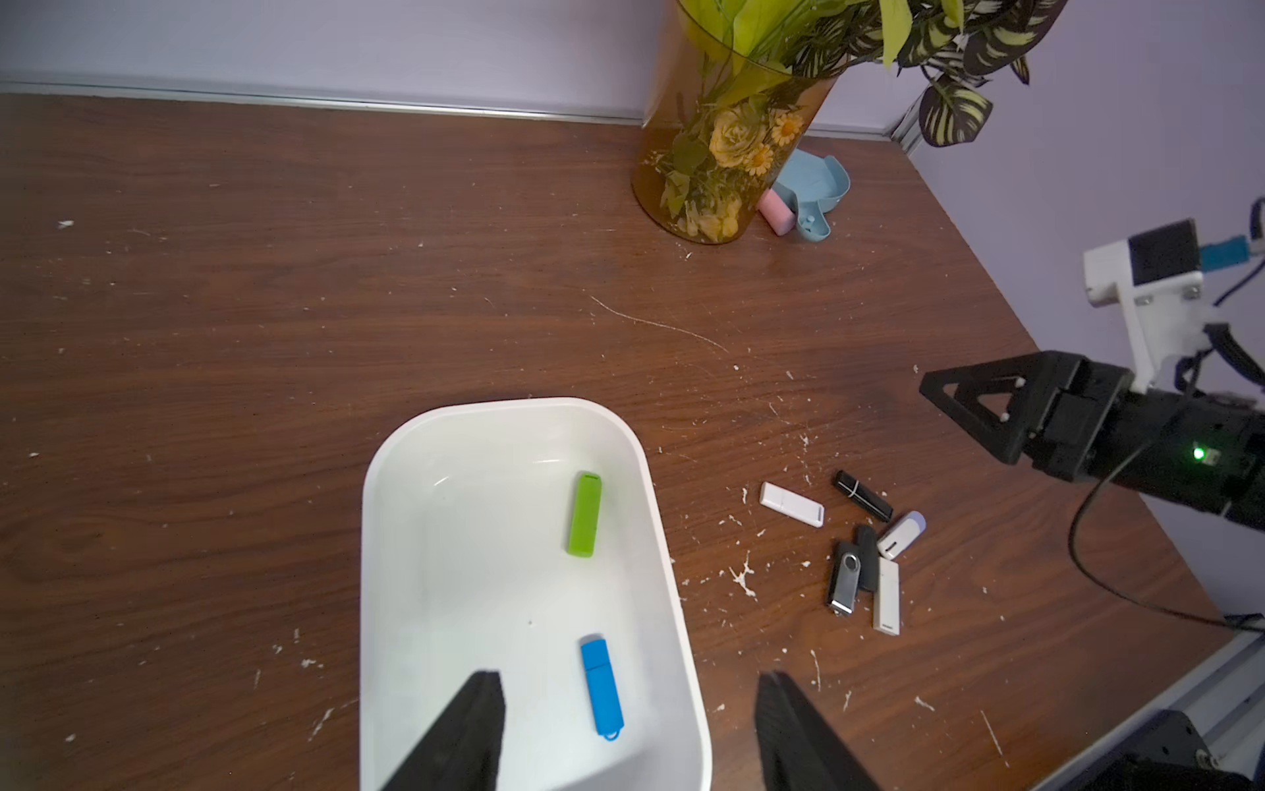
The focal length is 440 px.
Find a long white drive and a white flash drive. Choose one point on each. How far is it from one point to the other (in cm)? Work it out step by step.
Long white drive: pixel (887, 594), depth ≈ 36.8 cm
White flash drive: pixel (792, 505), depth ≈ 37.7 cm
Difference across the image ≈ 10.2 cm
Depth difference = 37.7 - 36.8 = 0.9 cm
Total distance = √(difference across the image² + depth difference²) = √(10.2² + 0.9²) = 10.2 cm
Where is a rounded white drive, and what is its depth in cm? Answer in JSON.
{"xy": [900, 535], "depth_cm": 39.4}
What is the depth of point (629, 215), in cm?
47.7
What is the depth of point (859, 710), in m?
0.329
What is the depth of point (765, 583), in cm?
35.0
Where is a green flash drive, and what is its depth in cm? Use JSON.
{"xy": [584, 512], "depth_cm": 32.5}
